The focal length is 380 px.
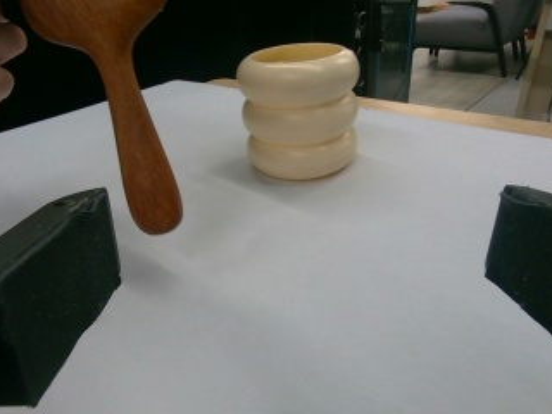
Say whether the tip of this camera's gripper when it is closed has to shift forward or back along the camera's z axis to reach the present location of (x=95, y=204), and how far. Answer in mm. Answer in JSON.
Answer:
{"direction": "back", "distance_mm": 30}

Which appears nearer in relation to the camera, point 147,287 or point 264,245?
point 147,287

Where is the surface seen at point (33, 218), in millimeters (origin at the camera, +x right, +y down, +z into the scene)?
(-48, 2, 74)

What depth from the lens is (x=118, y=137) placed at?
0.668 feet

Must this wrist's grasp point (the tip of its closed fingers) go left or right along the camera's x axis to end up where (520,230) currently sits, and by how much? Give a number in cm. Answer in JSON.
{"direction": "right", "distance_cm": 4.5}

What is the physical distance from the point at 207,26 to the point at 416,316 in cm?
105.1

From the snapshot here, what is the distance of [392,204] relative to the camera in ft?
0.947

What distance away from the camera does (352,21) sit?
147.0 cm

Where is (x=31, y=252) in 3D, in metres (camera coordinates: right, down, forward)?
(-0.041, 0.008, 0.062)

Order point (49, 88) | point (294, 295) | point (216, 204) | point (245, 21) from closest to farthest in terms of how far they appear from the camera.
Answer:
1. point (294, 295)
2. point (216, 204)
3. point (49, 88)
4. point (245, 21)

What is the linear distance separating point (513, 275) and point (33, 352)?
98mm

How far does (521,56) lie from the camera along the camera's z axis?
326.5 centimetres

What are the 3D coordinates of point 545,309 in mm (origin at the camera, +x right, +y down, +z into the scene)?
(56, 21, 77)

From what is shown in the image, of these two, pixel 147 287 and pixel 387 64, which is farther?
pixel 387 64

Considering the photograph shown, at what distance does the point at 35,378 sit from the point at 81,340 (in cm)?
16.3

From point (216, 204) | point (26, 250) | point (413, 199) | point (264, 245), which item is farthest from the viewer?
point (216, 204)

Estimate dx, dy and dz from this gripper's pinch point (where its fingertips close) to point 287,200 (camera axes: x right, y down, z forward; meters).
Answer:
(0.001, -0.011, 0.195)

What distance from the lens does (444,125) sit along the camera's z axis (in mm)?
413

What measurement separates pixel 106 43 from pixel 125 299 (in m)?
0.145

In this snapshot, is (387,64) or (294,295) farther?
(387,64)

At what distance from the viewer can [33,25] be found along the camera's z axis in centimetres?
19.3

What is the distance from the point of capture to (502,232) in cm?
8.7

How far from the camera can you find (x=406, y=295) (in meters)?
0.209

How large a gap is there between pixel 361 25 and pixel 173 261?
61.14 inches

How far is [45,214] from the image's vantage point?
0.075 m

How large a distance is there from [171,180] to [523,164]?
0.295 metres

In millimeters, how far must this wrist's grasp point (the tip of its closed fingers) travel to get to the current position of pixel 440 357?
113
